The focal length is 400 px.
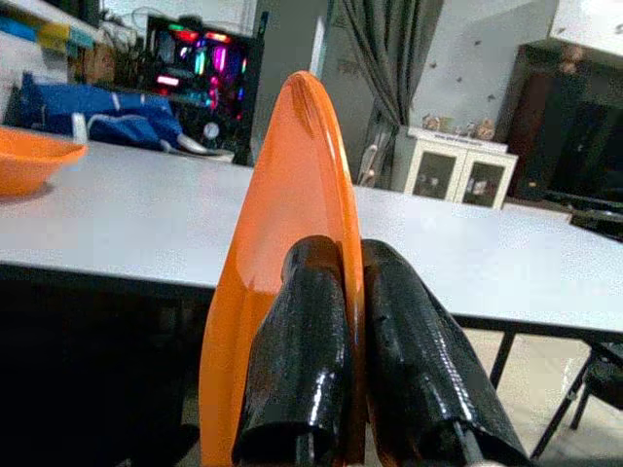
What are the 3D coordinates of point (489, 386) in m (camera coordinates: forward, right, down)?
(0.061, 0.028, 0.025)

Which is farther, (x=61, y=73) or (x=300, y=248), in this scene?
(x=61, y=73)

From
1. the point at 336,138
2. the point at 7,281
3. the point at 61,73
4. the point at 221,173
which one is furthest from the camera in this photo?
the point at 61,73

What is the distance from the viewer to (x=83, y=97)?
0.95 metres

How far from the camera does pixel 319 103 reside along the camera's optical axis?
10.2 centimetres

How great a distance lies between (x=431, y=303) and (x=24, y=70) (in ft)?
4.19

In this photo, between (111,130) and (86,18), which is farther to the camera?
(86,18)

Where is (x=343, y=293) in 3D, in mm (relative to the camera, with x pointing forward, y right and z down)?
(71, 6, 12)

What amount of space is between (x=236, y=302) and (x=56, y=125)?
973 millimetres

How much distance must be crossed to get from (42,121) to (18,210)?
69.7cm

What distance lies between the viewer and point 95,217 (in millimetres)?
441

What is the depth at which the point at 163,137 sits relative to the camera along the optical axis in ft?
3.41

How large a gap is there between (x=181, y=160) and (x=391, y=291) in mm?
918

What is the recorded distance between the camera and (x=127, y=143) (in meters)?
1.00

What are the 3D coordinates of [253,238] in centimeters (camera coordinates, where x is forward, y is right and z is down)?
(19.5, -2.8, 0.6)

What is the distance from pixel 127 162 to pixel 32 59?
0.56 m

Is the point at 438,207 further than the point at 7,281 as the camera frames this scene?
Yes

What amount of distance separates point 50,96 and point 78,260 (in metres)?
0.80

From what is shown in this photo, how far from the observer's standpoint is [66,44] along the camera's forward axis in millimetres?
1100

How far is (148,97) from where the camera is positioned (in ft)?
3.41

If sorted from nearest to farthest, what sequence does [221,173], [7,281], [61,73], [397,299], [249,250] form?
[397,299]
[249,250]
[7,281]
[221,173]
[61,73]

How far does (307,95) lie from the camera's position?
4.43 inches

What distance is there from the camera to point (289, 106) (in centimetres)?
14.4
